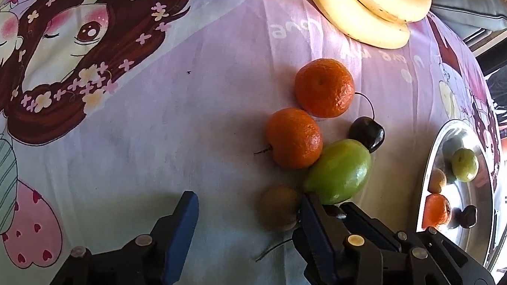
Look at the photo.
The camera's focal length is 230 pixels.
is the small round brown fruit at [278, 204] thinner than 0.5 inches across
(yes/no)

No

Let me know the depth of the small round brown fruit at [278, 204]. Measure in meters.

About 0.119 meters

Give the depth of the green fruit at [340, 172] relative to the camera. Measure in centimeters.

About 12.0 centimeters

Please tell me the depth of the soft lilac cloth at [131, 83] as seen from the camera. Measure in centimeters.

About 13.1 centimeters

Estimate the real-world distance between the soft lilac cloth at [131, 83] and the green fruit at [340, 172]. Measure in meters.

About 0.138 meters

